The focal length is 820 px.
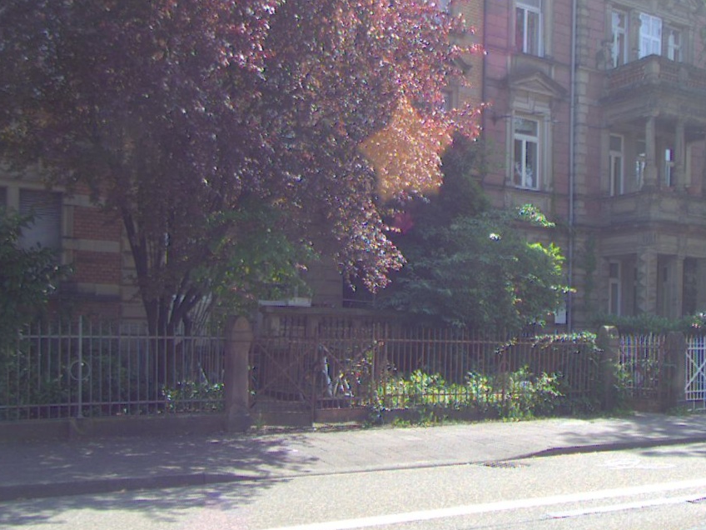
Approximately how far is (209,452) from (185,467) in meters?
0.84

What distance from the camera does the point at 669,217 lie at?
74.1ft

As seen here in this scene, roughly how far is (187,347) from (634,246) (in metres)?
14.7

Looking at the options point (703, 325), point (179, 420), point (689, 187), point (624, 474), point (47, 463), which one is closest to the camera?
point (47, 463)

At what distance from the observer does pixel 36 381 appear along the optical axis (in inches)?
394

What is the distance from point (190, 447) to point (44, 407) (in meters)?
2.53

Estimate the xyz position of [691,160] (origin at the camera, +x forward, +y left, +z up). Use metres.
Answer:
(26.30, -10.66, 3.15)

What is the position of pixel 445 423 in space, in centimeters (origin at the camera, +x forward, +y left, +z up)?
(1248, -143, -234)

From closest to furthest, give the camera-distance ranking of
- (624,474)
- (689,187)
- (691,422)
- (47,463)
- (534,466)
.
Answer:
(47,463) < (624,474) < (534,466) < (691,422) < (689,187)

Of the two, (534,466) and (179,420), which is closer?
(534,466)

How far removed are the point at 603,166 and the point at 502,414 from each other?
41.0 ft

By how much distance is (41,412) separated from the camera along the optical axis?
10075 millimetres

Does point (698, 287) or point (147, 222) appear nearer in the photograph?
point (147, 222)

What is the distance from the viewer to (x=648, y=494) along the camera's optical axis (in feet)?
24.7

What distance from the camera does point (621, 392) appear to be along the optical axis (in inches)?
603

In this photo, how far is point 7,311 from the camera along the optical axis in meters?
9.82

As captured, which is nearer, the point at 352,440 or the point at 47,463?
the point at 47,463

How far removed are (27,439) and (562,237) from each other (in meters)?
17.1

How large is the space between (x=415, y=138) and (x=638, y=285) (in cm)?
1326

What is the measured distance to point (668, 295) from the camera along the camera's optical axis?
75.3 ft

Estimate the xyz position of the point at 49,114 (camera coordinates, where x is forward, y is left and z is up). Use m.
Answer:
(10.12, 3.71, 1.76)

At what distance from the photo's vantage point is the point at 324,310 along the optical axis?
57.0 feet

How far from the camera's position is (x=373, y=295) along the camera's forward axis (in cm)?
2005
